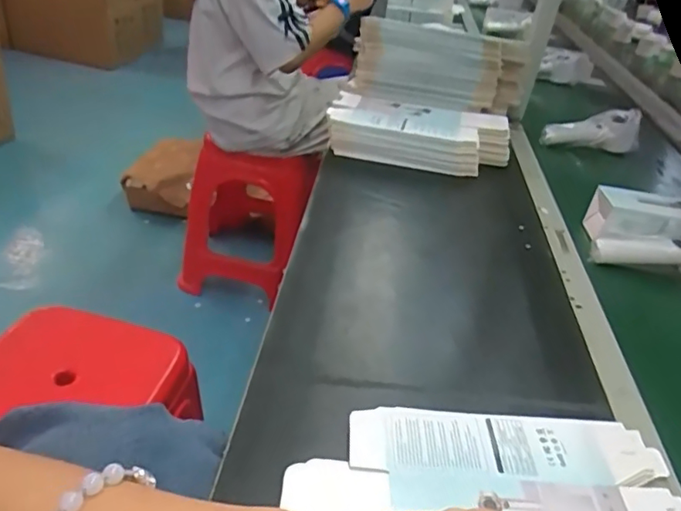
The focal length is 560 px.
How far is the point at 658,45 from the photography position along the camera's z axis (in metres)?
1.584

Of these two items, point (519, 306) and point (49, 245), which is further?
point (49, 245)

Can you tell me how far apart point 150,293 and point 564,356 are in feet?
4.067

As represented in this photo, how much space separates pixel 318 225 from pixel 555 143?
0.500 m

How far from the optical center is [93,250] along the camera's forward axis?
1642mm

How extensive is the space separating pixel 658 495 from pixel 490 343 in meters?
0.214

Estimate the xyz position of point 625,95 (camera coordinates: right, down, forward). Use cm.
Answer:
(63.9, -35.9, 126.0)

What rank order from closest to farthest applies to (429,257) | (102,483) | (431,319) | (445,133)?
(102,483), (431,319), (429,257), (445,133)

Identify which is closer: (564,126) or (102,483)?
(102,483)

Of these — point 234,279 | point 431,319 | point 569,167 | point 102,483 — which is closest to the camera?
point 102,483

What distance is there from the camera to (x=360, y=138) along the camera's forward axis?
815 millimetres

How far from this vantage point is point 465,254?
2.218 feet

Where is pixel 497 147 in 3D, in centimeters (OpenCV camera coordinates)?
(23.5, -16.2, 83.9)

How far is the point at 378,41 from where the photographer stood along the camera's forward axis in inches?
33.82

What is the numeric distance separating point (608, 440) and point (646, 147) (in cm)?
71.9

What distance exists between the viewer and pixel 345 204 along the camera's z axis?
70.8 cm

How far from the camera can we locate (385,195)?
2.474 ft

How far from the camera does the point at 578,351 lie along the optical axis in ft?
1.779

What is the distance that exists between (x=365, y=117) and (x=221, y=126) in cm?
54.8

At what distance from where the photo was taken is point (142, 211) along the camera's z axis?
1.754m

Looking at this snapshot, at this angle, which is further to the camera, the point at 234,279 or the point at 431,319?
the point at 234,279

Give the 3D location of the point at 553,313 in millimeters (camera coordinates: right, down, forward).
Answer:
(225, 61, 594)

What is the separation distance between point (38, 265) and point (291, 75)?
923 millimetres
